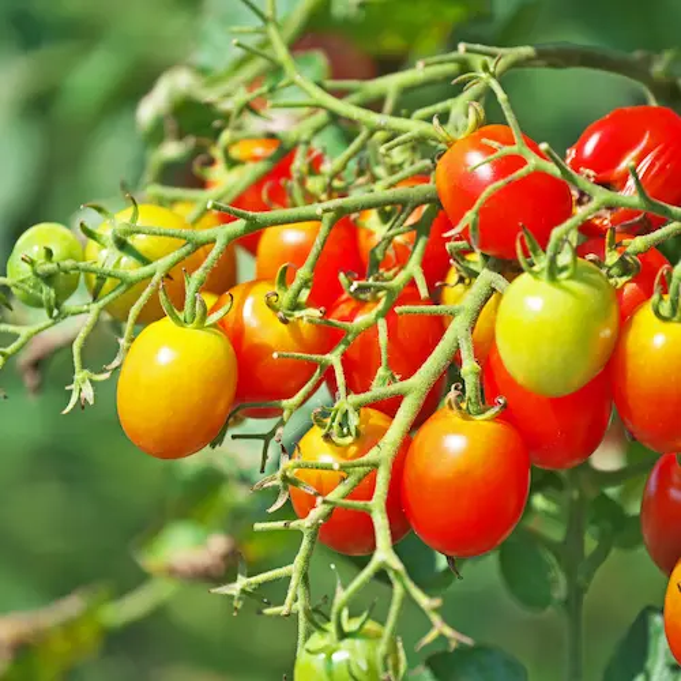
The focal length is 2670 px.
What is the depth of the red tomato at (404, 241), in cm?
61.6
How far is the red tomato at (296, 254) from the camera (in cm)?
61.7
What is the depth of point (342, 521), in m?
0.571
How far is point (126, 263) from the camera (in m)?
0.602
